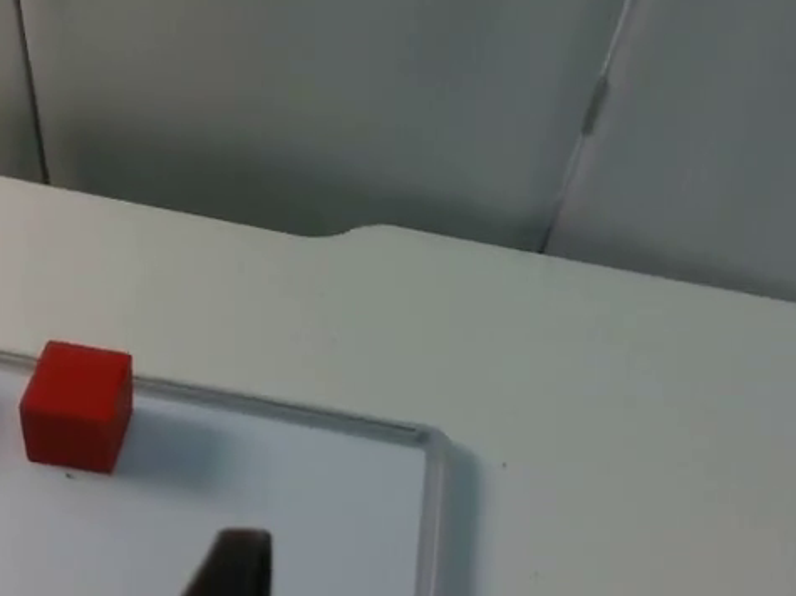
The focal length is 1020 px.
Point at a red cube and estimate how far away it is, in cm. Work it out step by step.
Pixel: (77, 394)
Edges: (65, 465), (86, 347)
Span in pixels = √((86 − 65)² + (465 − 347)²) = 120 px
Actual span ≈ 6.8 cm
Distance = focal length × actual span ÷ span in pixels = 1020 × 6.8 ÷ 120 = 57.8 cm
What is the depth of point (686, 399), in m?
0.659
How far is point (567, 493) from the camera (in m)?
0.603
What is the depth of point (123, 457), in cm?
58.8
